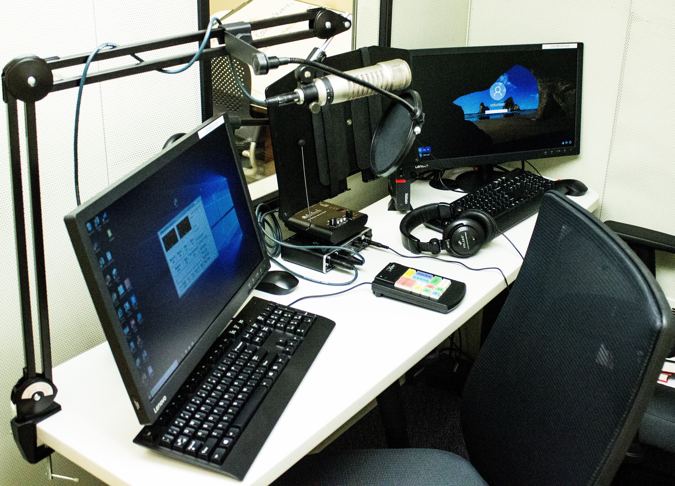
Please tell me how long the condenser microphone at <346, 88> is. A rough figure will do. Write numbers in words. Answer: twenty-five centimetres
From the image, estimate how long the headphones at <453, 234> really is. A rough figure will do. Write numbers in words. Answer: twenty-two centimetres
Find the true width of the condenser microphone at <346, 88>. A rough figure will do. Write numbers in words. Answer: five centimetres
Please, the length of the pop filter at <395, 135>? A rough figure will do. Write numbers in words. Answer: seventeen centimetres
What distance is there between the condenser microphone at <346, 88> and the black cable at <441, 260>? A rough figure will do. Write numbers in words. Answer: fifty-nine centimetres
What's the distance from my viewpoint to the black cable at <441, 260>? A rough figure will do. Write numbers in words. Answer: one hundred ninety-nine centimetres
